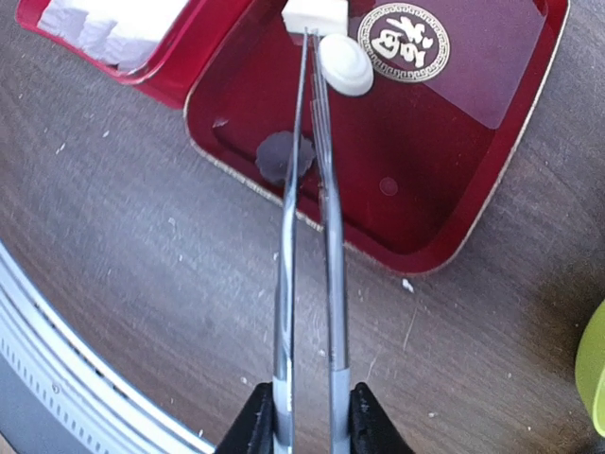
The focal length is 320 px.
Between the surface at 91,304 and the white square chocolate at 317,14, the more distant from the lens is the surface at 91,304.
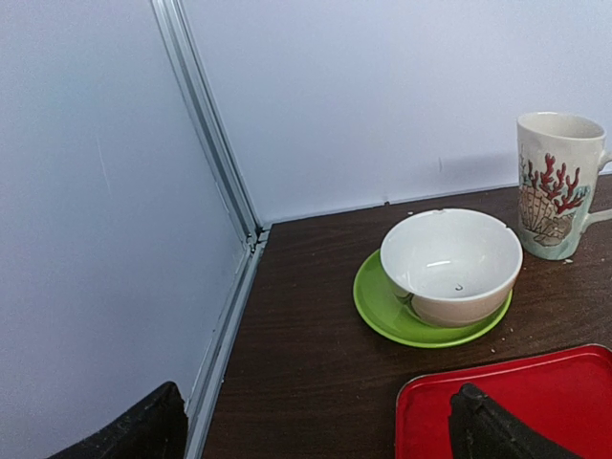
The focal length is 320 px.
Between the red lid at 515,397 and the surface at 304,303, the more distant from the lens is the surface at 304,303.
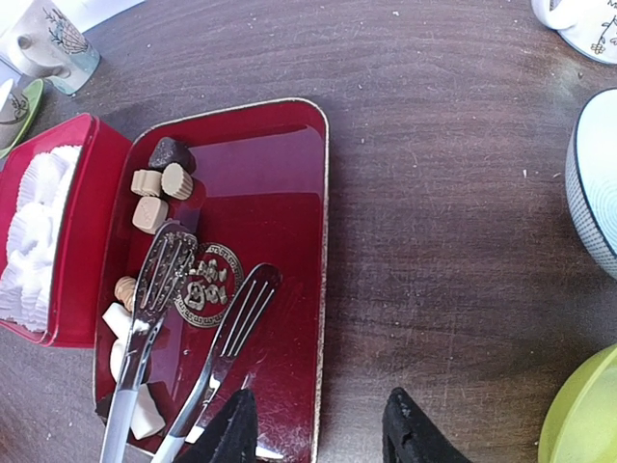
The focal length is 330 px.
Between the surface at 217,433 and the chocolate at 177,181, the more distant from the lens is the chocolate at 177,181.
